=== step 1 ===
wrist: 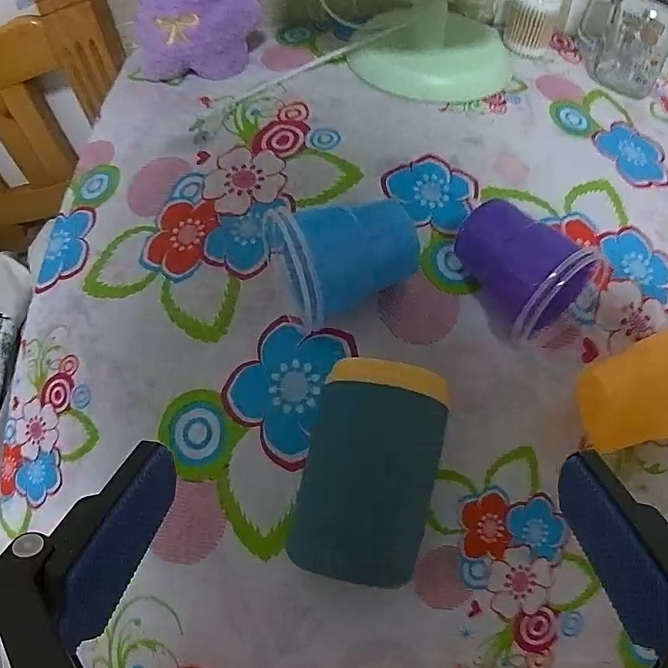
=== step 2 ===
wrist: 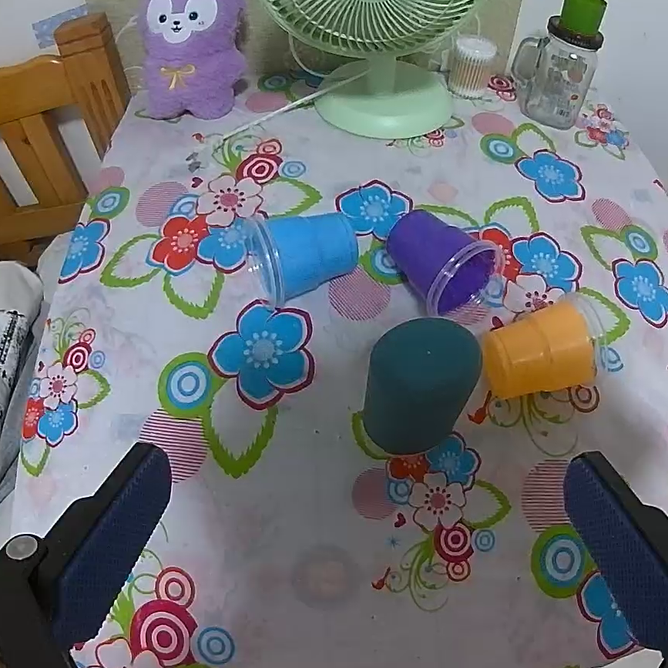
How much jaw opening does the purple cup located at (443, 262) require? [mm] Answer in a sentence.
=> It's about 64 mm across.
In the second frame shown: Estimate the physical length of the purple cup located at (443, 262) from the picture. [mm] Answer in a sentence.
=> I'd say 95 mm.
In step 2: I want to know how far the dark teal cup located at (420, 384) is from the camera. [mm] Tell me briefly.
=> Roughly 251 mm from the viewpoint.
